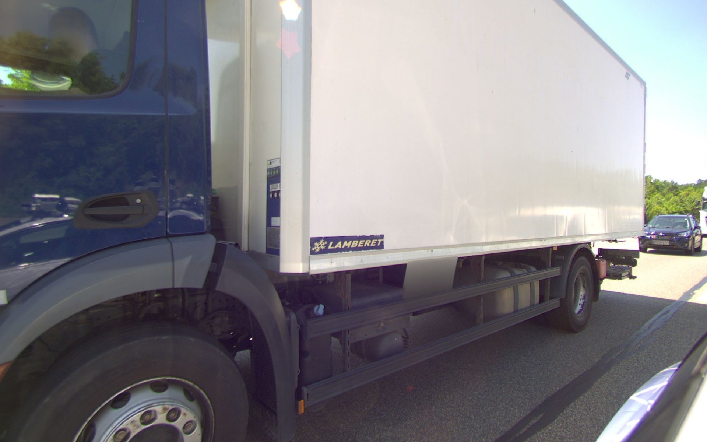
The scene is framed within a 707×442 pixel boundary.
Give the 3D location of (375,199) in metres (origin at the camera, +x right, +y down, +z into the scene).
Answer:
(0.17, -0.11, 2.32)

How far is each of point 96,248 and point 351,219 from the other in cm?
125

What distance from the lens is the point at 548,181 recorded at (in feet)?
13.1

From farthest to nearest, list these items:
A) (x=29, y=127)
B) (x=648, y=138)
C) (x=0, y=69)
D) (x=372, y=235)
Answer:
(x=648, y=138) → (x=372, y=235) → (x=0, y=69) → (x=29, y=127)

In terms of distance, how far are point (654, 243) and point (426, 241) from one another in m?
18.2

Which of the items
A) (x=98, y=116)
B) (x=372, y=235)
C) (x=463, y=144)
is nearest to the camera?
(x=98, y=116)

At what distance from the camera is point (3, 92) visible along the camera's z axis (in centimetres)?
152

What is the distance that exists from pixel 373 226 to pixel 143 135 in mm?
1367

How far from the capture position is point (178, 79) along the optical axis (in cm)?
171

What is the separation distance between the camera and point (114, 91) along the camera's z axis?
5.82 feet

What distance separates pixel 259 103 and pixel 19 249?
5.01ft

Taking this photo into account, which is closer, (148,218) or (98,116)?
(98,116)

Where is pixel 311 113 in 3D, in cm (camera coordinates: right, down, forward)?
(-21, -54, 201)

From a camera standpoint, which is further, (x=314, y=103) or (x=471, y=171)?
(x=471, y=171)

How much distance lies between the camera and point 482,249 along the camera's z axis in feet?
10.1

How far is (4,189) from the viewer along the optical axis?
1.33 m

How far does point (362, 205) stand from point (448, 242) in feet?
3.04

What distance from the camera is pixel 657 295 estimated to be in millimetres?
7051

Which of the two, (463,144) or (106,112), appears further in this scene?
(463,144)

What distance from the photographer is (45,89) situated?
1.63m

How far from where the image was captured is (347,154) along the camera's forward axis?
2.14 metres

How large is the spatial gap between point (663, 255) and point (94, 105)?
63.2ft

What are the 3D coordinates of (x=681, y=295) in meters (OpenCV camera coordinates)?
(6.51, 1.48, 7.15)
